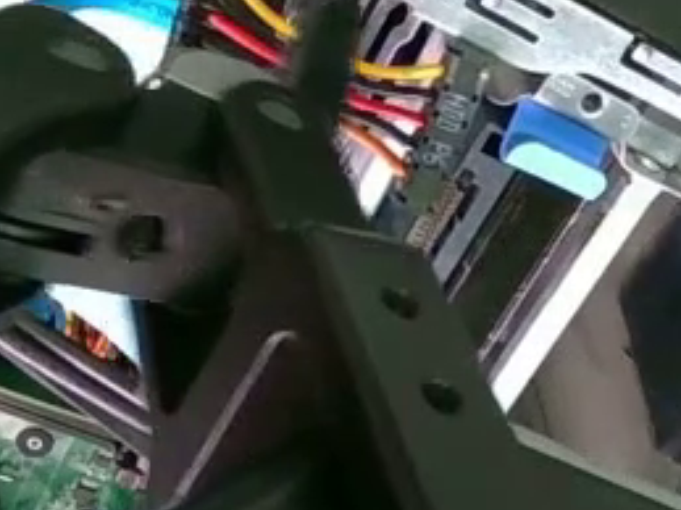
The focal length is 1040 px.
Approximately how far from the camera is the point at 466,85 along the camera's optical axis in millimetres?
143

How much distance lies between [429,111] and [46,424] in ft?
0.785

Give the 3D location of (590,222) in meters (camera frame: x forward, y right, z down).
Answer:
(0.173, 0.042, -0.006)

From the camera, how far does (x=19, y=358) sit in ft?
0.884

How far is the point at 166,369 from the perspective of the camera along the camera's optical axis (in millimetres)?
117

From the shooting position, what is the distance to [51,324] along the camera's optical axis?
271 mm

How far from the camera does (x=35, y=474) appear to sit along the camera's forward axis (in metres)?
0.370

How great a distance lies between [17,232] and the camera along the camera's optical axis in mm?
105

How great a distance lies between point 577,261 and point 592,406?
118 mm

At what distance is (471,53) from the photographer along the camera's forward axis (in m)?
0.145

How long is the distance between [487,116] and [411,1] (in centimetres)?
3.2

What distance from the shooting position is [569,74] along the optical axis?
153 millimetres

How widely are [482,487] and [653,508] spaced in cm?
2.5

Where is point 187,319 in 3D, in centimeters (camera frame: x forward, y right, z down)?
(11.7, -1.6, 0.7)

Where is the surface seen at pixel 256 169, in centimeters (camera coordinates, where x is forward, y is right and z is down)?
(10.3, -0.8, -0.8)

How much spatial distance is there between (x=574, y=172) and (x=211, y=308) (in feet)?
0.224

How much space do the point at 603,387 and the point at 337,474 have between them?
0.215m

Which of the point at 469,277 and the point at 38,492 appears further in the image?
the point at 38,492

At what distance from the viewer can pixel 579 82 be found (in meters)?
0.154

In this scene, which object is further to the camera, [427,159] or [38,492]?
[38,492]
